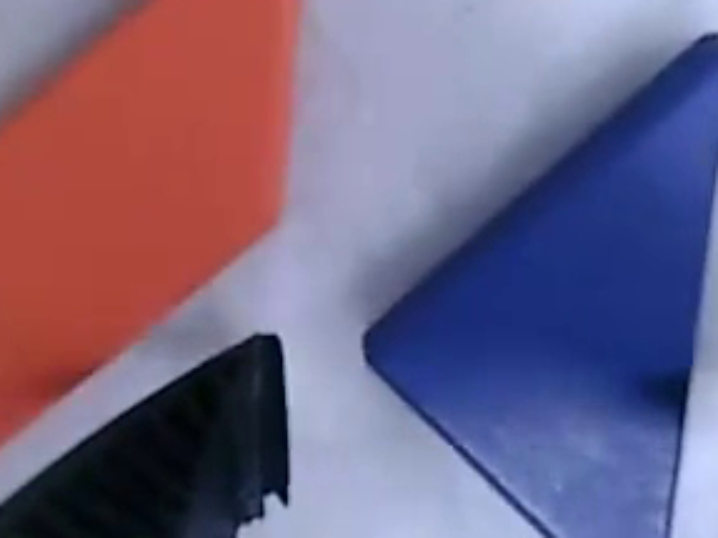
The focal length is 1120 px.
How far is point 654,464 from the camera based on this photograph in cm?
12.6

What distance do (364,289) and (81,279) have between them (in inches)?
1.23

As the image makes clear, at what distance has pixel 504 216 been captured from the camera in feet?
0.403

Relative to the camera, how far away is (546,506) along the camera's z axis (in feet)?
0.419

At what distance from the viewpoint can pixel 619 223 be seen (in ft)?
0.388

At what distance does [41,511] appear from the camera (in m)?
0.098

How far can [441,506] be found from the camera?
0.446 ft

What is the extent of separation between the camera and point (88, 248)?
0.123m

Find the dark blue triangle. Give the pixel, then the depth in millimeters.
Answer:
[584, 334], 122 millimeters

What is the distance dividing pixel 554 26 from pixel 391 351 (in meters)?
0.039

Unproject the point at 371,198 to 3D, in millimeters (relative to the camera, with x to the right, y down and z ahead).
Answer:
(1, -8, 125)

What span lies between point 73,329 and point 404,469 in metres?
0.042

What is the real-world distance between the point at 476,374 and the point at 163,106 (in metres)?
0.044

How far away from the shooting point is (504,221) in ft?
0.399

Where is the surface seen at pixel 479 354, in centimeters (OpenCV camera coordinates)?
(1.3, 0.9, 12.3)
